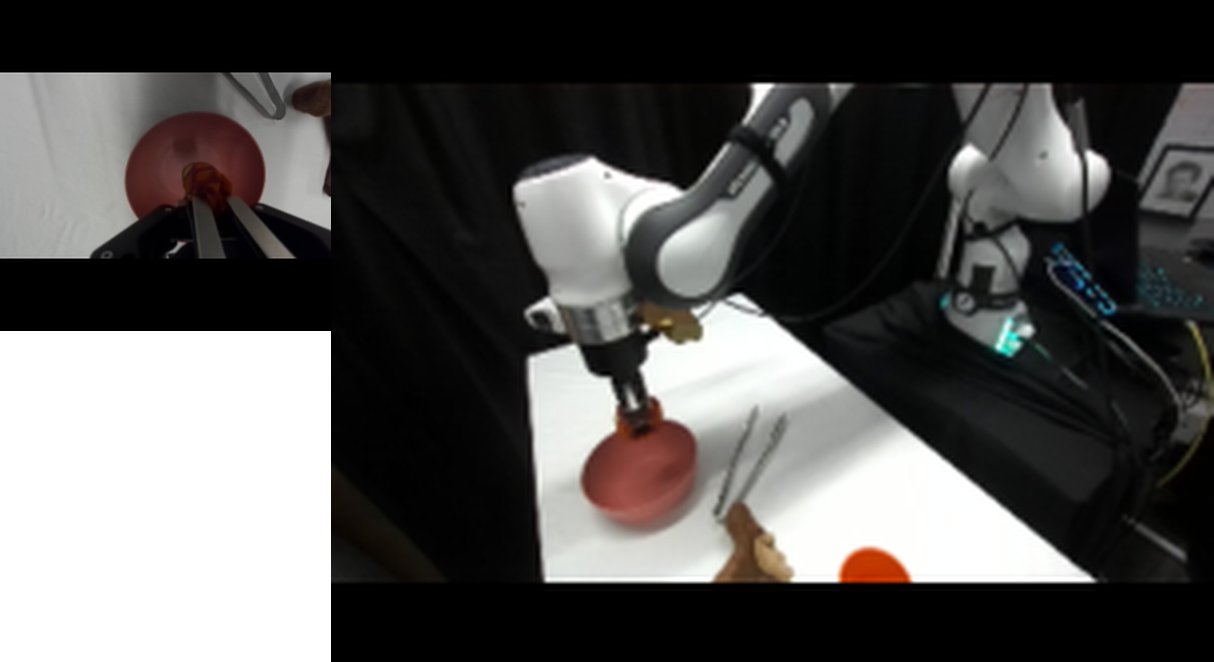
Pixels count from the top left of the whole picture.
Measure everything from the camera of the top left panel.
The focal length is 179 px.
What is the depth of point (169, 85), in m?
0.244
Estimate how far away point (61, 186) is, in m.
0.287
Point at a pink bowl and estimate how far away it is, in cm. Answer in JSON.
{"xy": [164, 164], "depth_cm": 27.4}
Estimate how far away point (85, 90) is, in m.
0.246
